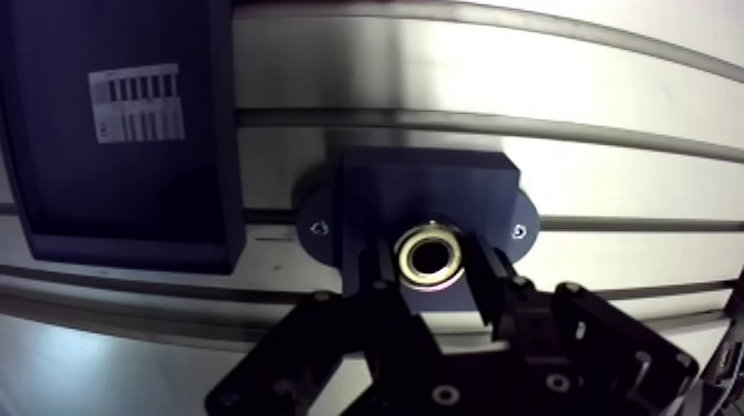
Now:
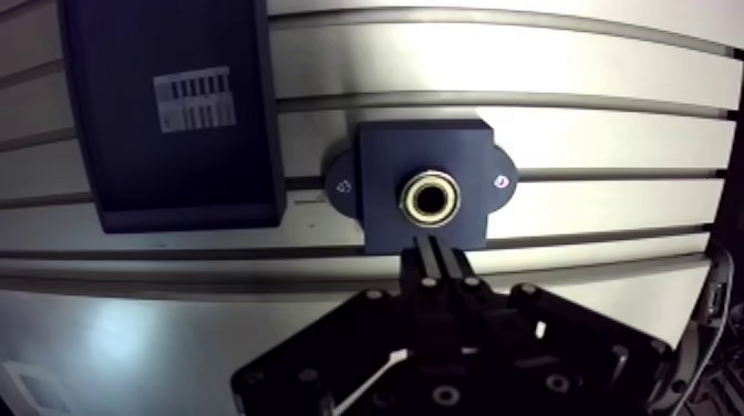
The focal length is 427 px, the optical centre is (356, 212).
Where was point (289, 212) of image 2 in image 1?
[248, 251]
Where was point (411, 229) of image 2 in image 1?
[400, 288]
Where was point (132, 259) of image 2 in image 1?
[71, 284]
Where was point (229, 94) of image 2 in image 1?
[177, 100]
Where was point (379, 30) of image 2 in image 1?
[376, 27]
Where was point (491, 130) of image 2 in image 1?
[517, 171]
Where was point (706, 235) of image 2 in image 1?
[728, 292]
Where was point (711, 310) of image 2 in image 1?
[721, 370]
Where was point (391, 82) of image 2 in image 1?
[387, 96]
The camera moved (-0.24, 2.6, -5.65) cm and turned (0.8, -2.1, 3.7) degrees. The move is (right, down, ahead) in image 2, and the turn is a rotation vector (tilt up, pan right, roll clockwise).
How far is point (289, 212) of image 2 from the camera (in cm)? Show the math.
Same point in image 1: (248, 251)
Lens distortion: small
Corrected for the turn = (248, 251) rotated by (-0.8, 2.1, -3.7) degrees = (267, 263)
Disparity in y = 263 - 212 = 51 px
Pixels from centre = 263 - 212 = 51 px
Depth = (focal length × move down - pixels from centre × move ahead) / disparity = (427 × 2.6 - 51 × (-5.65)) / 51 = (1110.2 - (-288.15)) / 51 = 1398.35 / 51 = 27.4 cm
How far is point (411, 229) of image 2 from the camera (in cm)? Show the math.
Same point in image 1: (400, 288)
Lens distortion: small
Corrected for the turn = (400, 288) rotated by (-0.8, 2.1, -3.7) degrees = (421, 291)
Disparity in y = 291 - 229 = 62 px
Pixels from centre = 291 - 212 = 79 px
Depth = (focal length × move down - pixels from centre × move ahead) / disparity = (427 × 2.6 - 79 × (-5.65)) / 62 = (1110.2 - (-446.35)) / 62 = 1556.55 / 62 = 25.1 cm
